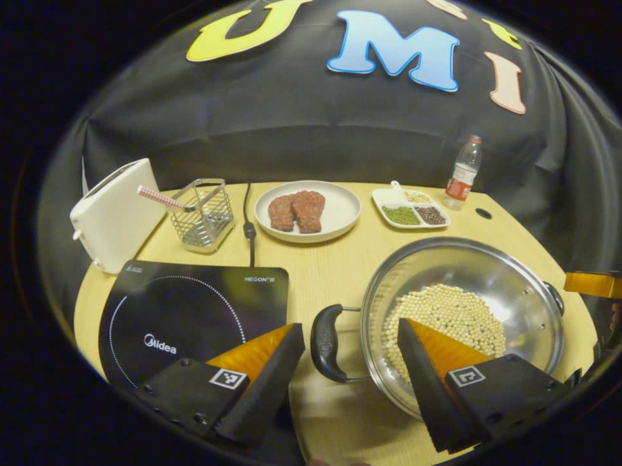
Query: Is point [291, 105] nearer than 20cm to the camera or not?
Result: nope
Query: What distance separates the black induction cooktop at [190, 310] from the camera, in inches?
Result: about 8.0in
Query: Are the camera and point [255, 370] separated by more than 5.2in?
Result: nope
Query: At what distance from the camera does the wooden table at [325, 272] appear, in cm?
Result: about 31.9cm
